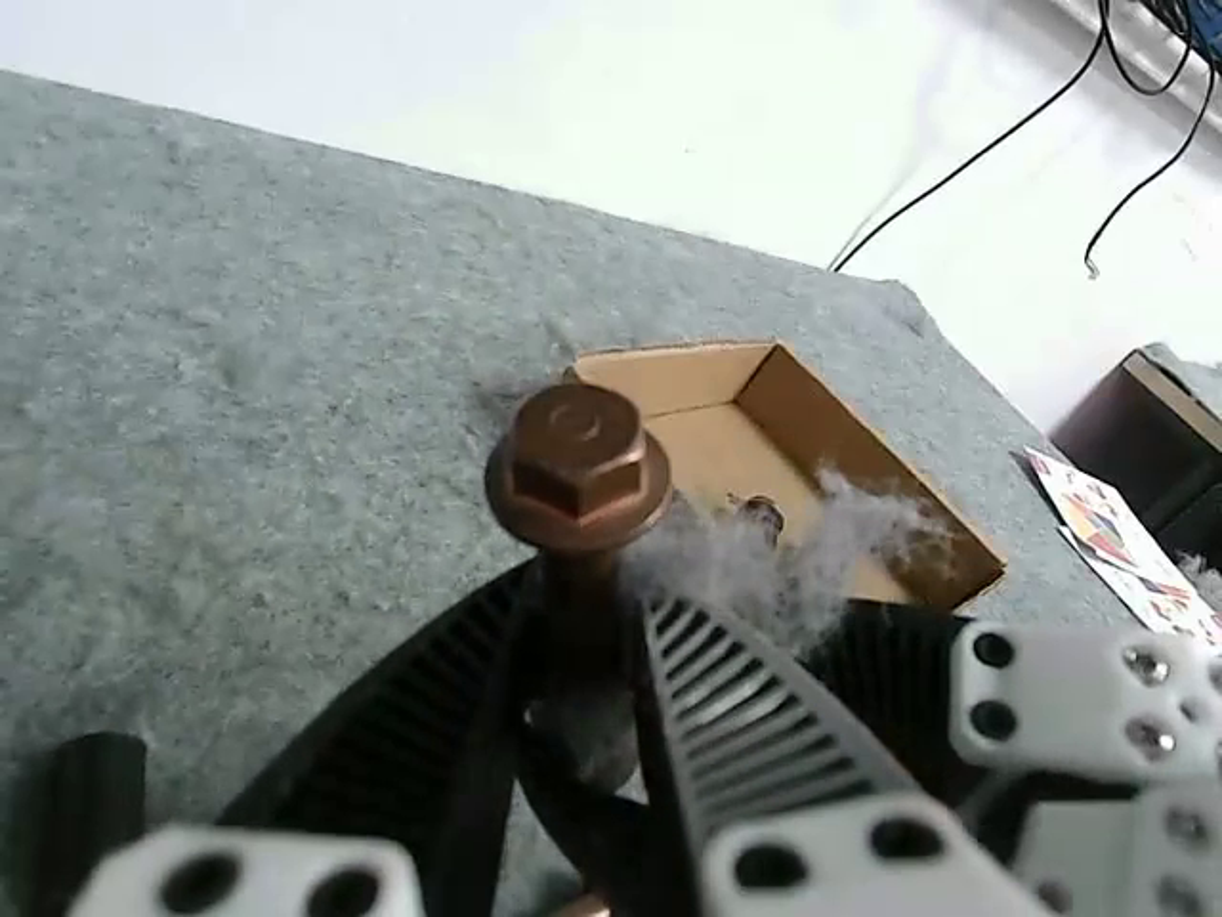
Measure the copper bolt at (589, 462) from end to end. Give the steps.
Actual span ≈ 2.2 cm
Edge pixels: (538, 547), (627, 400)
Span in the image = sqrt((627 - 538)^2 + (547 - 400)^2) = 172 px
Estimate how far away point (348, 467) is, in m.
0.30
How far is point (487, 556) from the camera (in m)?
0.30
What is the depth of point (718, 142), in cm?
64.6
